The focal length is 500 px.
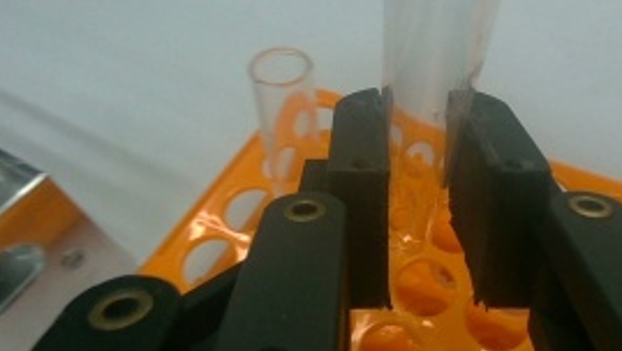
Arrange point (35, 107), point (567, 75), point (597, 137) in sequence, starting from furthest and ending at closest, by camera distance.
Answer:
point (35, 107), point (567, 75), point (597, 137)

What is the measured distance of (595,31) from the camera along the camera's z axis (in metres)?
0.264

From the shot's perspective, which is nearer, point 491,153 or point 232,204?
point 491,153

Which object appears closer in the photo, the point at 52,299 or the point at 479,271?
the point at 479,271

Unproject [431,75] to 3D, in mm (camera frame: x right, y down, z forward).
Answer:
(18, -15, 73)

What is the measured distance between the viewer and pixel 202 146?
0.894 ft

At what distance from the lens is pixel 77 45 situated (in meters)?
0.350

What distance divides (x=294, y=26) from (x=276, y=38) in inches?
0.59

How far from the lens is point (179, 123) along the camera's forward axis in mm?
286

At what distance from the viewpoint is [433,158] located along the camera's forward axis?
0.284 feet

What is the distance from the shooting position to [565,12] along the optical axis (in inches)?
10.94

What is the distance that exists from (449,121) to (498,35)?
0.746 feet

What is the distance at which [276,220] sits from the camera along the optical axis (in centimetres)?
7.3

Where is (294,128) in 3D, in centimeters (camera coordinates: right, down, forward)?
(-0.4, -1.2, 13.0)

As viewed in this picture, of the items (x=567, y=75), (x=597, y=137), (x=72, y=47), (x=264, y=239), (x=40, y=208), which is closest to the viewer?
(x=264, y=239)

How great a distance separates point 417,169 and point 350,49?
220mm

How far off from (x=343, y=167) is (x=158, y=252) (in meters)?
0.118

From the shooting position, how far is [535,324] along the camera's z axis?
7.7 centimetres

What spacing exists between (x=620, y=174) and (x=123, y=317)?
0.711 ft

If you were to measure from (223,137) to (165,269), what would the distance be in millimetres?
111

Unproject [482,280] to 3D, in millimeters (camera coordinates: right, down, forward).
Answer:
(28, 17, 81)

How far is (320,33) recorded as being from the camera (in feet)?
1.016

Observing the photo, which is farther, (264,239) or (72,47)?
(72,47)
